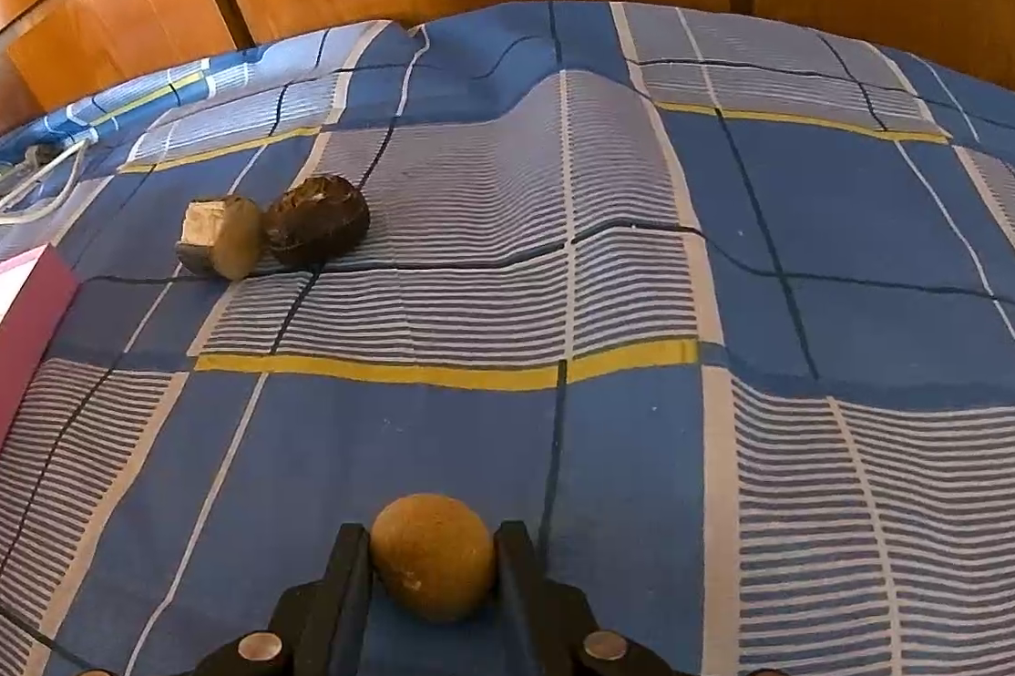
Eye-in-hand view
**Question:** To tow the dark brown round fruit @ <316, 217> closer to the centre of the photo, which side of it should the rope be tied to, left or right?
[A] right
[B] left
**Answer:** A

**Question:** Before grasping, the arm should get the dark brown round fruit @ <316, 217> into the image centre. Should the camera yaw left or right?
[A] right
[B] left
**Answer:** B

